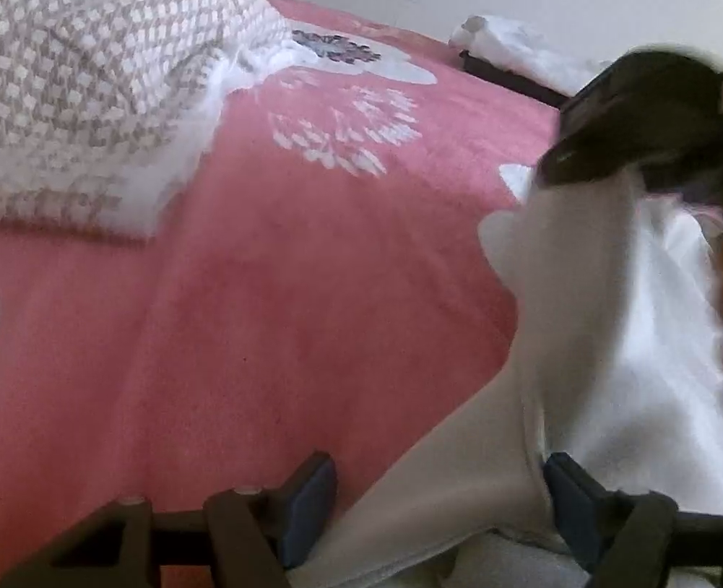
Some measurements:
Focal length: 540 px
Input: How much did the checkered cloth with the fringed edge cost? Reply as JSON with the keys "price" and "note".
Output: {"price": null, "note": "The photo doesn't show what the cloth cost."}
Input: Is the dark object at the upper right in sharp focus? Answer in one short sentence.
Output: No, it looks blurry.
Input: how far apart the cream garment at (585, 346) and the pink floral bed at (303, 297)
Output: about 0.103 metres
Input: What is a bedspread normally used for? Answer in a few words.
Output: Covering a bed
